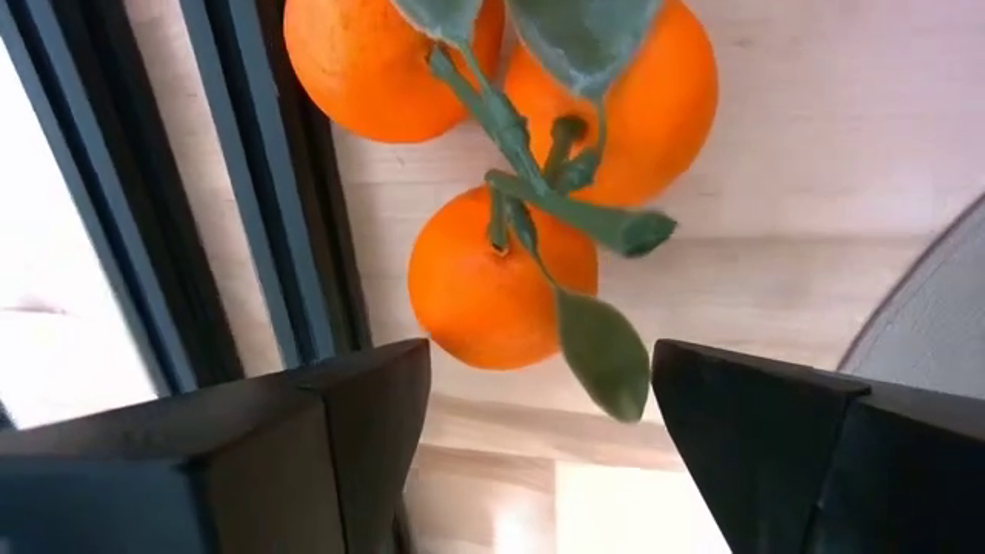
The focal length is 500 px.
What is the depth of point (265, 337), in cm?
16.9
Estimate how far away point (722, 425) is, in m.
0.083
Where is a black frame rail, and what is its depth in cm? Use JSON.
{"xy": [70, 40], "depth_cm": 13.5}
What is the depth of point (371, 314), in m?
0.158
